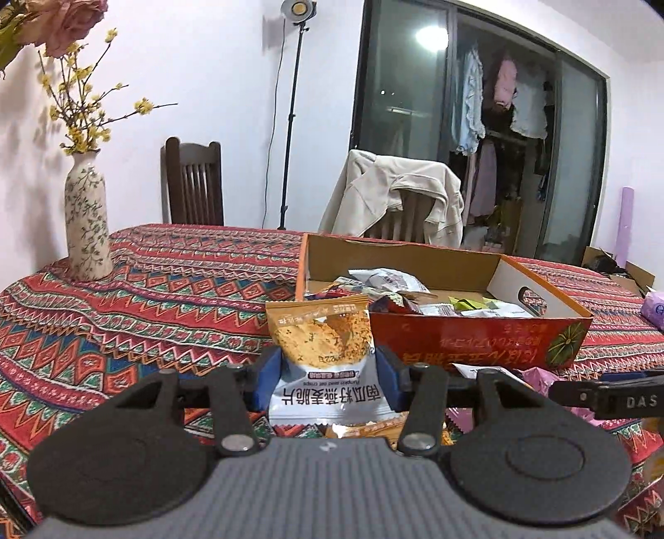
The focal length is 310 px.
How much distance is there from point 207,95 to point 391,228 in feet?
3.022

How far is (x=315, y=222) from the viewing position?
6.412 ft

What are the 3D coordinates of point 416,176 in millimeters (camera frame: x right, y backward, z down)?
(359, -1199, -415)

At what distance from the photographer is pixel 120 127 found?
525mm

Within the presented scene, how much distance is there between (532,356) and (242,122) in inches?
58.96

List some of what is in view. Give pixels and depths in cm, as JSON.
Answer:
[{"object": "orange-and-white cracker packet", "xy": [322, 357], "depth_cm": 14.6}, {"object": "beige jacket", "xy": [399, 199], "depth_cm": 123.5}, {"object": "floral ceramic vase", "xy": [86, 224], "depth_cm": 33.9}, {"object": "round table", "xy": [174, 290], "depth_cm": 38.1}, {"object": "tall stand", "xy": [291, 119], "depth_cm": 166.7}, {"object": "red cardboard box", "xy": [477, 336], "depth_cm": 24.4}]

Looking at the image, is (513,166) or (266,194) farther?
(513,166)

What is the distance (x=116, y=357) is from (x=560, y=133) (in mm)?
2934

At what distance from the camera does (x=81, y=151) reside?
0.305 meters

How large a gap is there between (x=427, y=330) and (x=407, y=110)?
6.936 ft

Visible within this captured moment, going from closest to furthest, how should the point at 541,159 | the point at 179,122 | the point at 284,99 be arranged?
the point at 179,122, the point at 284,99, the point at 541,159

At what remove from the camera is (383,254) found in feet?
1.483

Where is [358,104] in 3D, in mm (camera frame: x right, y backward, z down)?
(191, -1812, -1133)

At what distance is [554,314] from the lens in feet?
1.055

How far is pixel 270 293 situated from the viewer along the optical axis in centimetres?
40.5

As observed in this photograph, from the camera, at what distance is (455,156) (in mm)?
2932

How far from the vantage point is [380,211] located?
1.226 m

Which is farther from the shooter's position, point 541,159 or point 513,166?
point 513,166
